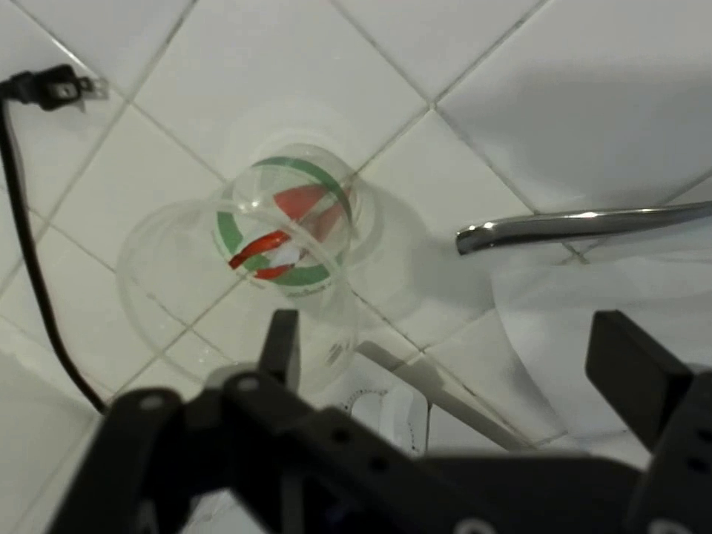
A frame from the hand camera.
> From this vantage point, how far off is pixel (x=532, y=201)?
27.3 cm
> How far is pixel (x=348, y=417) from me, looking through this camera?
9.7 cm
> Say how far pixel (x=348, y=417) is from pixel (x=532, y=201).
20.6 cm
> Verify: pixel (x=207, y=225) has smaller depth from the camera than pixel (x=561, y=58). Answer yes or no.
no
